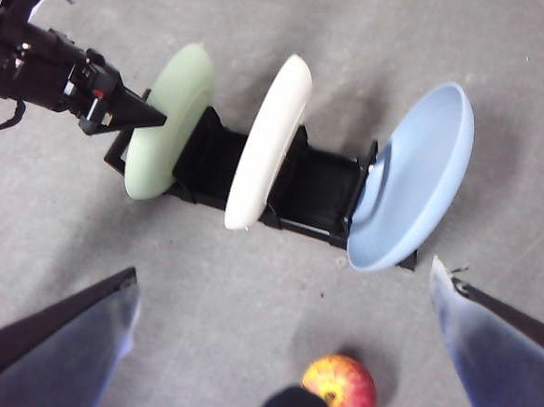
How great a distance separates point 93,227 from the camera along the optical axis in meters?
0.605

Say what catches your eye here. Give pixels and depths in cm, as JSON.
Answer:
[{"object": "apple", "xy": [340, 386], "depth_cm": 37.4}]

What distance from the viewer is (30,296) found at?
58.5 cm

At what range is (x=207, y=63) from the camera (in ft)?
1.566

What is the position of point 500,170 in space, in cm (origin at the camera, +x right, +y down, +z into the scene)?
(26.4, -3.8, 47.8)

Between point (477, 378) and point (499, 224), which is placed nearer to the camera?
point (477, 378)

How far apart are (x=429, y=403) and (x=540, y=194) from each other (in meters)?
0.254

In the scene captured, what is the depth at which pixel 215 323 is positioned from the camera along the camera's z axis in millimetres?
497

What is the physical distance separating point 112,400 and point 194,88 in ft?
1.204

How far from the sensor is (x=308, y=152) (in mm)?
536

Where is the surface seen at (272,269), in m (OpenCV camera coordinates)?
(0.001, 0.079, 0.507)

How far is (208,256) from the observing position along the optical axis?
0.537 metres

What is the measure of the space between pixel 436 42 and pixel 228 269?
41.9cm

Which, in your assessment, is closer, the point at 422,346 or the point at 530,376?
the point at 530,376

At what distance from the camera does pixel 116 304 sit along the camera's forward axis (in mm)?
110

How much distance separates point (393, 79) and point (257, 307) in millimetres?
353

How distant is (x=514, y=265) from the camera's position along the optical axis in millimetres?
433

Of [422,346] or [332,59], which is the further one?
[332,59]
